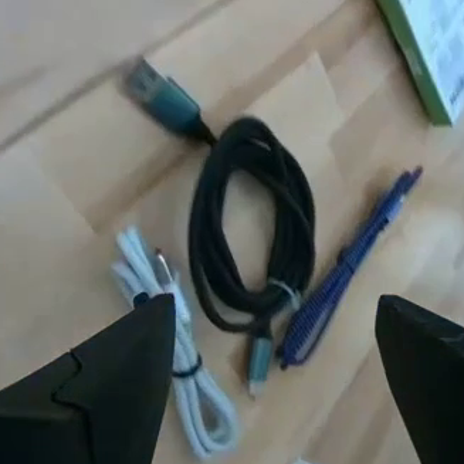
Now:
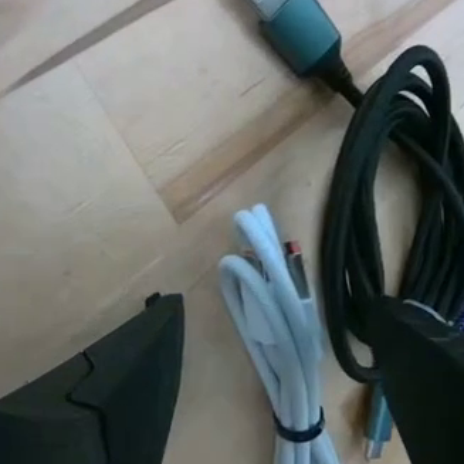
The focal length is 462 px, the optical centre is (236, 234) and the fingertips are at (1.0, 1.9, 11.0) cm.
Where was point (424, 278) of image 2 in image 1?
[282, 264]
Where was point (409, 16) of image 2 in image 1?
[259, 83]
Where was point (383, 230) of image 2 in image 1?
[250, 231]
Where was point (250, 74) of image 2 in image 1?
[142, 135]
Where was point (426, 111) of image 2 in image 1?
[270, 149]
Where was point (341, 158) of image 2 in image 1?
[198, 189]
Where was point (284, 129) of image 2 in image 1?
[169, 168]
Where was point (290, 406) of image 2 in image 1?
[173, 354]
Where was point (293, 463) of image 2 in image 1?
[184, 394]
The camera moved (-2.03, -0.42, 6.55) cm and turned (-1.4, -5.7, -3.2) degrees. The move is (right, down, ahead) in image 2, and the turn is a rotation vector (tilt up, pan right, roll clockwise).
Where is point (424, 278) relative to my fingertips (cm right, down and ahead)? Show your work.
Same point in image 1: (282, 264)
Lens distortion: small
Corrected for the turn = (282, 264) rotated by (1.4, 5.7, 3.2) degrees = (327, 257)
Parallax in x = 327 - 424 = -97 px
Pixels from centre = 327 - 236 = 91 px
Depth = (focal length * move right - pixels from centre * move ahead) / parallax = (462 * (-2.03) - 91 * 6.55) / (-97) = (-937.86 - 596.05) / (-97) = -1533.91 / (-97) = 15.8 cm
Right of the camera = (x - centre x) * depth / focal length = (424 - 236) * 15.8 / 462 = 6.4 cm
Down from the camera = (y - centre y) * depth / focal length = (278 - 234) * 15.8 / 462 = 1.5 cm
From the fingertips = (right, down, depth) - fingertips = (6.4, 1.5, 15.8) - (1.0, 1.9, 11.0) = (5.4, -0.4, 4.8) cm
Between the fingers? no
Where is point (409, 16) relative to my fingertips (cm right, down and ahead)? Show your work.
Same point in image 1: (259, 83)
Lens distortion: small
Corrected for the turn = (259, 83) rotated by (1.4, 5.7, 3.2) degrees = (315, 72)
Parallax in x = 315 - 409 = -94 px
Pixels from centre = 315 - 236 = 79 px
Depth = (focal length * move right - pixels from centre * move ahead) / parallax = (462 * (-2.03) - 79 * 6.55) / (-94) = (-937.86 - 517.45) / (-94) = -1455.31 / (-94) = 15.5 cm
Right of the camera = (x - centre x) * depth / focal length = (409 - 236) * 15.5 / 462 = 5.8 cm
Down from the camera = (y - centre y) * depth / focal length = (16 - 234) * 15.5 / 462 = -7.3 cm
From the fingertips = (right, down, depth) - fingertips = (5.8, -7.3, 15.5) - (1.0, 1.9, 11.0) = (4.8, -9.2, 4.5) cm
Between the fingers? no
